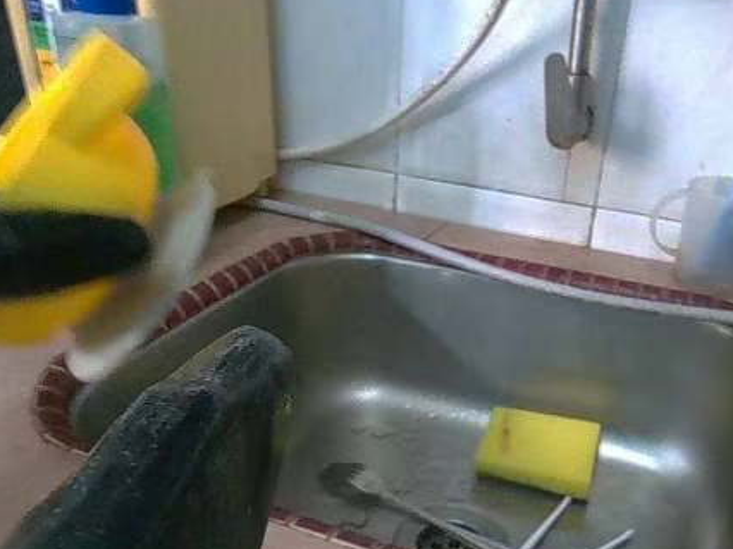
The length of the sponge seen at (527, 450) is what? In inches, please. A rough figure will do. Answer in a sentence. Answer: Taking its longest dimension, the sponge seen at (527, 450) measures about 4 in.
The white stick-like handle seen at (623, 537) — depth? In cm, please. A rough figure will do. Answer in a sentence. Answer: The white stick-like handle seen at (623, 537) lies at roughly 52 cm from the camera.
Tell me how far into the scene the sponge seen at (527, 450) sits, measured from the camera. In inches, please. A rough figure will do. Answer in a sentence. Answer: Along the camera's viewing axis, the sponge seen at (527, 450) is 22 in out.
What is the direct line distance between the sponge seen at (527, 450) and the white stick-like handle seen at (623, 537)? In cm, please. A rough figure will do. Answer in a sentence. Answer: The straight-line distance between the sponge seen at (527, 450) and the white stick-like handle seen at (623, 537) is 10 cm.
